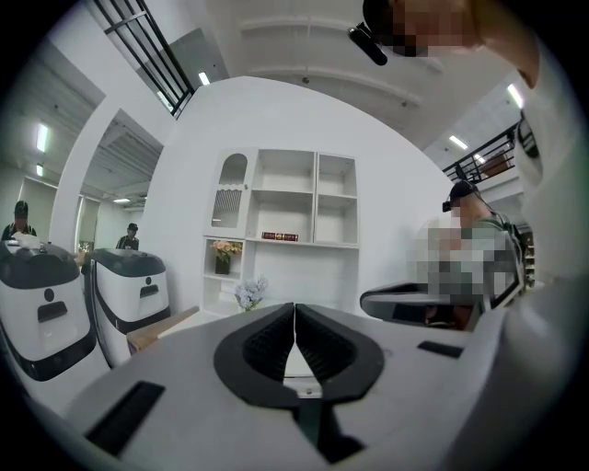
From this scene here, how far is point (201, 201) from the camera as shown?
1097 millimetres

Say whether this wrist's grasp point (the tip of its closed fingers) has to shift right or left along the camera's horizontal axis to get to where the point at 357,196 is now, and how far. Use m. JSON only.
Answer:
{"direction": "right", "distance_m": 0.419}

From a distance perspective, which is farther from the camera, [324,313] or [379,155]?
[379,155]

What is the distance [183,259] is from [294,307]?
136.6 cm

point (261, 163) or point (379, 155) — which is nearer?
point (261, 163)

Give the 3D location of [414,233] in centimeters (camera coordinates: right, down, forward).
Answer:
(116.0, -2.7, 107.1)

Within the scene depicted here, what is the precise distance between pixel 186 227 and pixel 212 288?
24.39 inches

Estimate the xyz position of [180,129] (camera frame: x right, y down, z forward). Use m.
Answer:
(-1.433, -1.375, 1.224)

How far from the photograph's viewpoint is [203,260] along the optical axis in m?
0.801

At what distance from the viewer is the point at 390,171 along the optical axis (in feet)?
3.709

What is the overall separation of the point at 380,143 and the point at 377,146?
84mm

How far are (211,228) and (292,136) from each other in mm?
1087

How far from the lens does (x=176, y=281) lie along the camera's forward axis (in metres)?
1.028

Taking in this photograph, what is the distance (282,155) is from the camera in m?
0.934

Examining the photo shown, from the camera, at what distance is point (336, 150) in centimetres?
113.9

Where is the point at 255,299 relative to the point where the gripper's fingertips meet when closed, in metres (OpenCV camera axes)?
(-0.182, 0.244, 0.496)

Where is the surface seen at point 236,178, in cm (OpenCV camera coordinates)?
(-37.0, -38.2, 85.3)

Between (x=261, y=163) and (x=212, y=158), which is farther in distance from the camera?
(x=212, y=158)

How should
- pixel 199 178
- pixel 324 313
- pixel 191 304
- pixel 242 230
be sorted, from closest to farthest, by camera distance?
pixel 324 313, pixel 242 230, pixel 191 304, pixel 199 178

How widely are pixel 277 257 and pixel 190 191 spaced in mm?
1038

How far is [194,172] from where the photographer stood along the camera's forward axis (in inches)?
44.52

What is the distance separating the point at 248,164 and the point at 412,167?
65.70 inches

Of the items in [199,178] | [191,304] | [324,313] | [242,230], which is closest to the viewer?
[324,313]

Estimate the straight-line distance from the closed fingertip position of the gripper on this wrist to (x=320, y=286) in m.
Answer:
0.994

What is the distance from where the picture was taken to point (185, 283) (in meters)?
1.024

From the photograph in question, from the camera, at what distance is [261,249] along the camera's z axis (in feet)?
3.462

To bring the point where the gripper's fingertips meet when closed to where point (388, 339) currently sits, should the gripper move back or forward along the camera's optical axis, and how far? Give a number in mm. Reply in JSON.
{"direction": "back", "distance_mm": 65}
